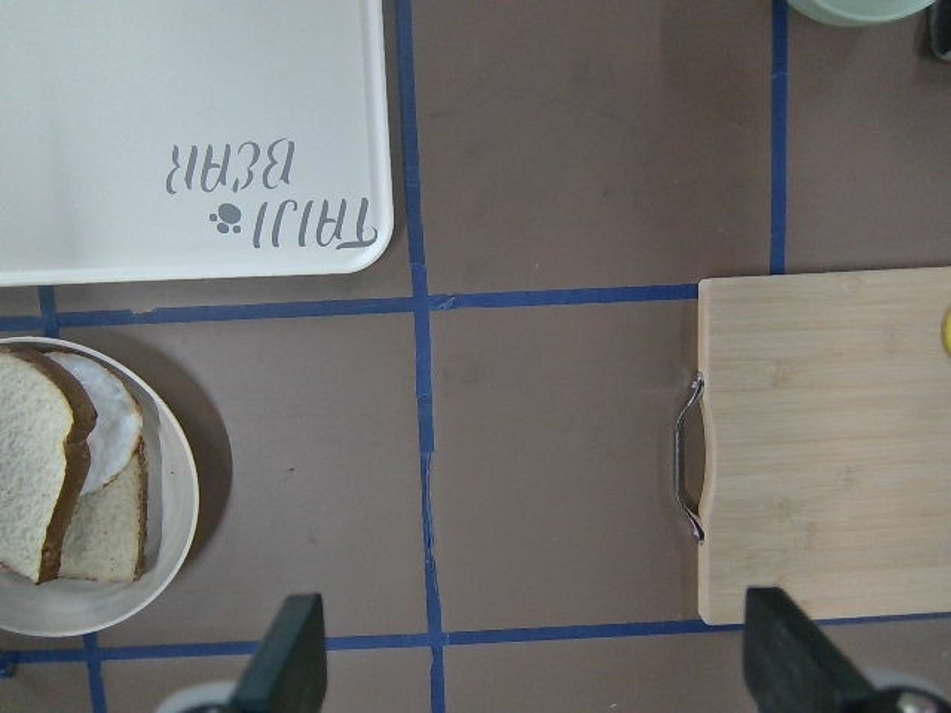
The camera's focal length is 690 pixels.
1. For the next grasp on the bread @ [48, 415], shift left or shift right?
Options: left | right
left
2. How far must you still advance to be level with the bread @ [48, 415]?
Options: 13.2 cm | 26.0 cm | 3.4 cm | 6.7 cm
26.0 cm
